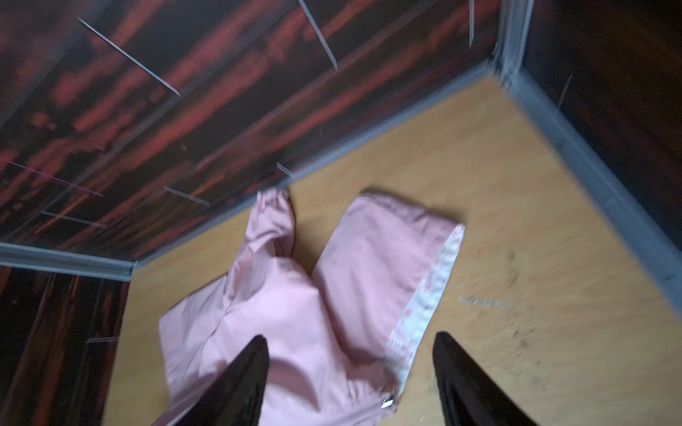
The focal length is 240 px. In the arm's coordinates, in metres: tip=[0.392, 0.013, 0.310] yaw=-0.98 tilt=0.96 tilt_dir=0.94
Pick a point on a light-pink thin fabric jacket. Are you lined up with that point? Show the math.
Light-pink thin fabric jacket: at (342, 323)
Spot straight below the gripper: (438, 326)
Offset right in the picture ≈ -0.143 m
Offset up in the picture ≈ 0.004 m
Picture right, in the arm's axes = (cos(yaw), sin(yaw)) = (cos(-0.98), sin(-0.98)) = (0.557, -0.830)
Picture up, in the arm's axes = (-sin(yaw), cos(yaw)) = (0.830, 0.557)
Move = offset right × picture right + offset up × picture up = -0.143 × (0.557, -0.830) + 0.004 × (0.830, 0.557) = (-0.076, 0.121) m
Target = tip + move = (0.392, 0.013) + (-0.076, 0.121) = (0.316, 0.134) m
Distance to move = √((-0.076)² + 0.121²) = 0.143 m
Lined up (within 0.02 m)? 0.143 ≥ 0.02, so no
